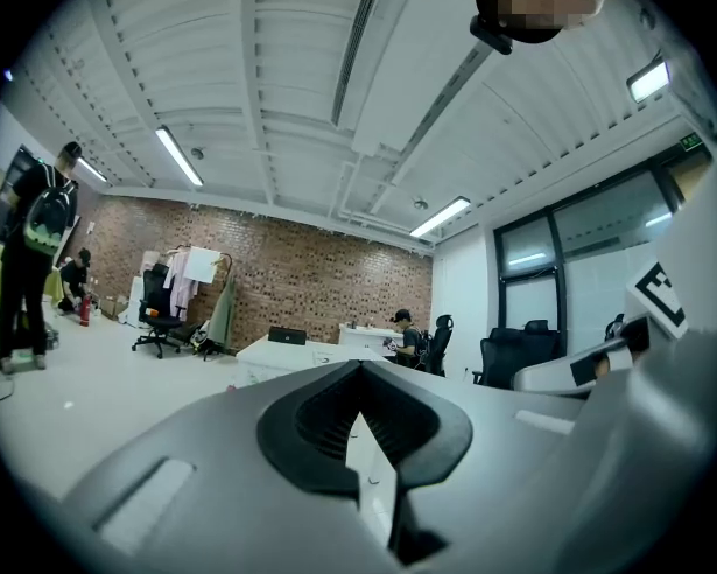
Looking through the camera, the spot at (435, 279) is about 343.1 cm away.
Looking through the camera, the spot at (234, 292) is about 251.3 cm away.
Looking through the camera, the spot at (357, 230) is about 312.1 cm away.
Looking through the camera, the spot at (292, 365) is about 69.7 cm away.
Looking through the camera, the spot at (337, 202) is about 285.0 cm away.
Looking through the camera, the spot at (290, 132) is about 156.4 cm away.
